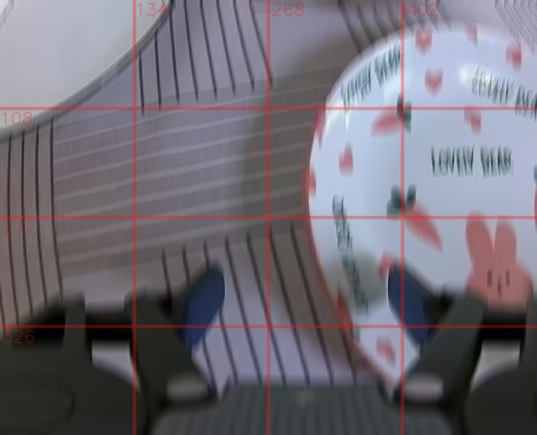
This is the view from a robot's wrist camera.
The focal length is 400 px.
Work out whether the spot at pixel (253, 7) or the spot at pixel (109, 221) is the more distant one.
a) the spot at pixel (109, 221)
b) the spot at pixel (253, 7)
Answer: b
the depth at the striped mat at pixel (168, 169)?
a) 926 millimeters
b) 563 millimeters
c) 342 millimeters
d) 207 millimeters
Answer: d
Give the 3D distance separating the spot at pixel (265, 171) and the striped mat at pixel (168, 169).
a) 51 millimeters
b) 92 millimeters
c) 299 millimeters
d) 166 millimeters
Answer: a
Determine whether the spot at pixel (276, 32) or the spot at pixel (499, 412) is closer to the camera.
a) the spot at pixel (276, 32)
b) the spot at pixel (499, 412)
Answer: b
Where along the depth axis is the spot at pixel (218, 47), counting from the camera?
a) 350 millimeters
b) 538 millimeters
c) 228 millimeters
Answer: c
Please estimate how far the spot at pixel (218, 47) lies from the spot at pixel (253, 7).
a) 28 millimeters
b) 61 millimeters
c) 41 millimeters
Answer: c
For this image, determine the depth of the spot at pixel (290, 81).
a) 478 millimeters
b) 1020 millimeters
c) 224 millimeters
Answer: c
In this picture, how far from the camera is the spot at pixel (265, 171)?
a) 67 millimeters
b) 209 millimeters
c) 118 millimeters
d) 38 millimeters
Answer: b
